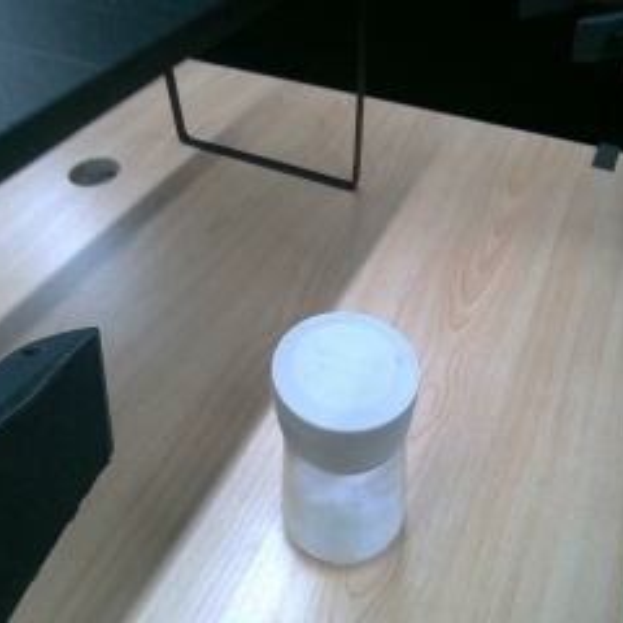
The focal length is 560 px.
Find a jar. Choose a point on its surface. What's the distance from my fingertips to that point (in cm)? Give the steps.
Where the fingertips would meet: at (365, 344), depth ≈ 11.2 cm
Jar: at (343, 432), depth ≈ 21.1 cm
Forward = object depth − fingertip depth = 21.1 − 11.2 = 9.9 cm
Right of the fingertips ≈ 0.1 cm
Down from the fingertips ≈ 3.9 cm
Straight-line distance = √(forward² + right² + down²) = √(9.9² + 0.1² + 3.9²) = 10.6 cm
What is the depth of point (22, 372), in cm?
7.5
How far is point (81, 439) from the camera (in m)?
0.081
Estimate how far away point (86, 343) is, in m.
0.083
